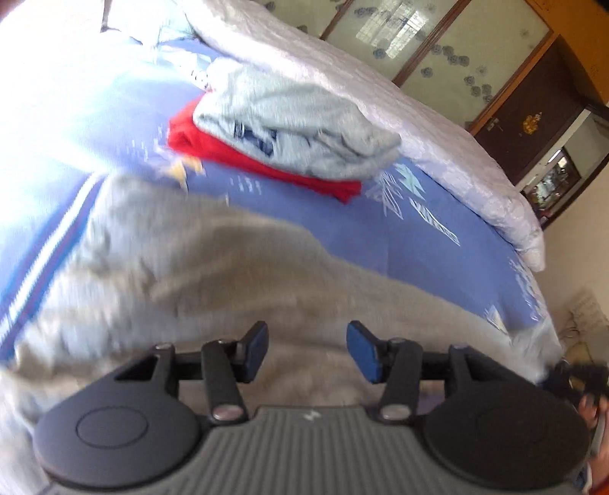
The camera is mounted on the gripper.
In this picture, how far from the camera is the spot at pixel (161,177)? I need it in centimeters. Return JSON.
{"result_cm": 24.0}
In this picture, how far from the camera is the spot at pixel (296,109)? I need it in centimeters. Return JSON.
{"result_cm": 29.6}
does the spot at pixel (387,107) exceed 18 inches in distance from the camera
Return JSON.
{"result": true}
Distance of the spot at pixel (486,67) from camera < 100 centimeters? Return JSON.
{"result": false}
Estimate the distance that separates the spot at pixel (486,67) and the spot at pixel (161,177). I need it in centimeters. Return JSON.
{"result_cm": 224.8}
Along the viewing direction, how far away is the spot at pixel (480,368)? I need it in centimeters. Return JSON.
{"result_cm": 7.8}
